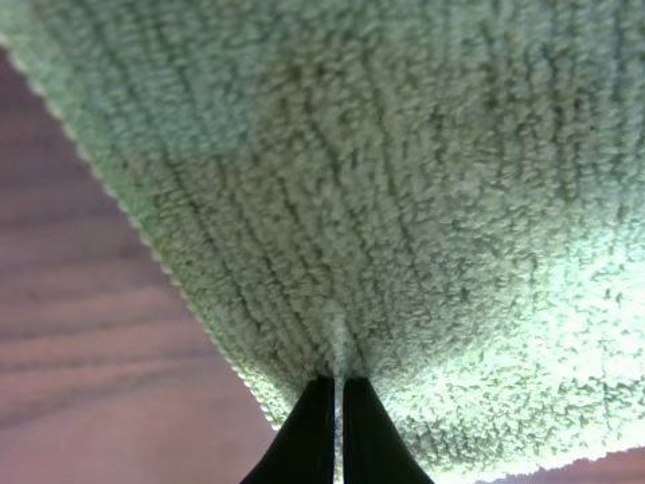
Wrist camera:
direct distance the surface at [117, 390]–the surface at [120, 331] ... 20 millimeters.
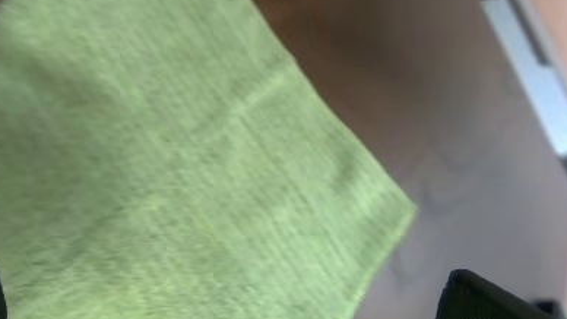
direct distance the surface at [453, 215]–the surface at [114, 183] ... 363 millimeters.
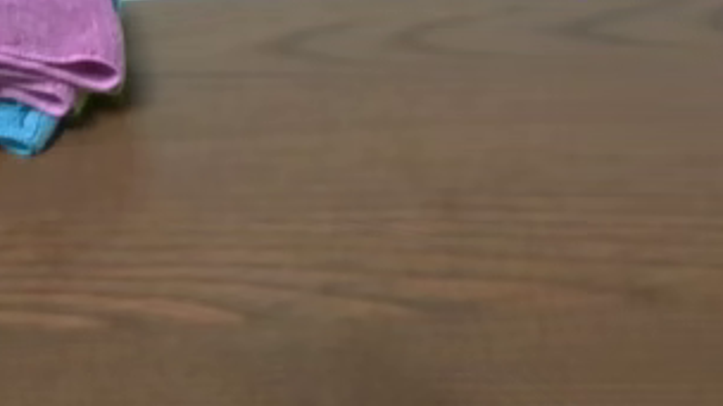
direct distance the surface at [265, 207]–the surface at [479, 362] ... 139 millimeters.
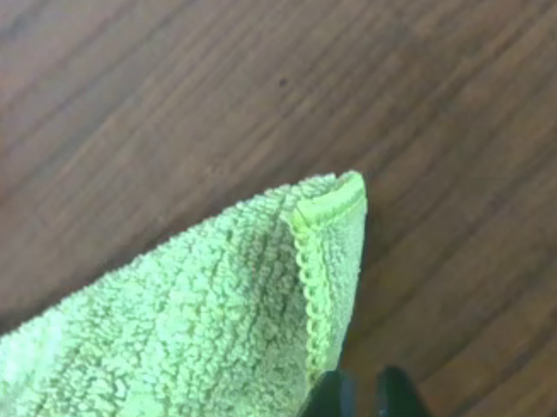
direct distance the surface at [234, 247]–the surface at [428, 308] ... 43 millimeters.
